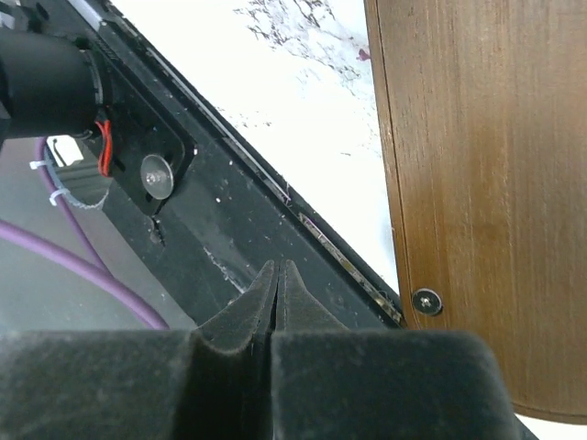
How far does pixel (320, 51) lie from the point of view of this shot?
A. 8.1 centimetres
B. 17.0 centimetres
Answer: B
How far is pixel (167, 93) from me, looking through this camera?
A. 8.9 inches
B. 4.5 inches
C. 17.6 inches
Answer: A
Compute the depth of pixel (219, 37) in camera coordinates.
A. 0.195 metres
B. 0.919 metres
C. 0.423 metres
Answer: A
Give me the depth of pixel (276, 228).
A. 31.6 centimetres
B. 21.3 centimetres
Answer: B
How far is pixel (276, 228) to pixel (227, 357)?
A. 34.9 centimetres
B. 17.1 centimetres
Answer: B
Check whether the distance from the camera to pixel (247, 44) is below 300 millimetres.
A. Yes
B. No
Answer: A
